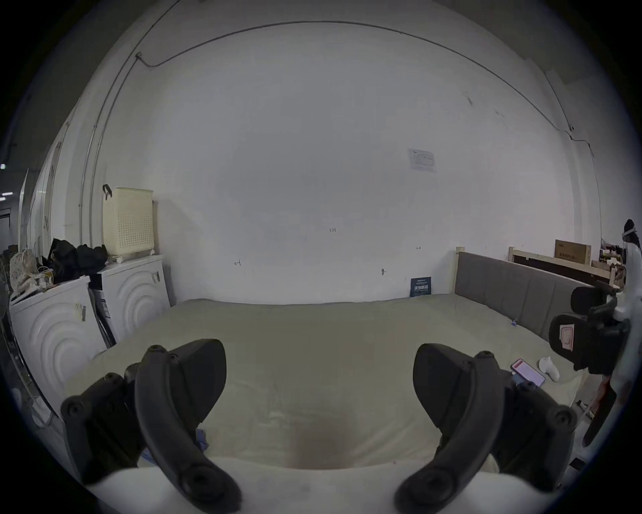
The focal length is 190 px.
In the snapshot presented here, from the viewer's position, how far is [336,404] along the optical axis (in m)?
0.42

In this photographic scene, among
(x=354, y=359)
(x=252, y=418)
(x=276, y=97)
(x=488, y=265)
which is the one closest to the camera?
(x=252, y=418)

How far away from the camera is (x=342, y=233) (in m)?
1.19

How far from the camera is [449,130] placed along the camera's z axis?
1.08m

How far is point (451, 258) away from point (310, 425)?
55.94 inches

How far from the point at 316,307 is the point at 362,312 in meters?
0.28

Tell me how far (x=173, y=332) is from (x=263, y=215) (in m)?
0.86

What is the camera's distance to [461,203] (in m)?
1.18

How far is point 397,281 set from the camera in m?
1.25

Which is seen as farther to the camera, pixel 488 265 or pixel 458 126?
pixel 458 126

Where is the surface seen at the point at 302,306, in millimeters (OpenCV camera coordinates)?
(-116, 300, 1147)

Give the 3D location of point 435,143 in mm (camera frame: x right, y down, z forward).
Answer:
(863, -870, 1103)

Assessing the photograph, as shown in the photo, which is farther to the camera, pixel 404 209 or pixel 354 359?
pixel 404 209

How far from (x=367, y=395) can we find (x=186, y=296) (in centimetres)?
141.7

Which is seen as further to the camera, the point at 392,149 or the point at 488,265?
the point at 392,149

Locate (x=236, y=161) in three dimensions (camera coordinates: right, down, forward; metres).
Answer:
(-0.566, -0.643, 1.087)

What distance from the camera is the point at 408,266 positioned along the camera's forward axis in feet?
4.05

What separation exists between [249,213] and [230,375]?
3.109 feet

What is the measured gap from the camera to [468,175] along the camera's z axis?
3.757ft

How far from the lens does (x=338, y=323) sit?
2.982 ft

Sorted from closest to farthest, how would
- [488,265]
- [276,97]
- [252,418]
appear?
[252,418]
[488,265]
[276,97]

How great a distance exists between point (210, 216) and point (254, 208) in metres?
0.33

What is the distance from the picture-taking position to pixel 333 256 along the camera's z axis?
1.21 meters
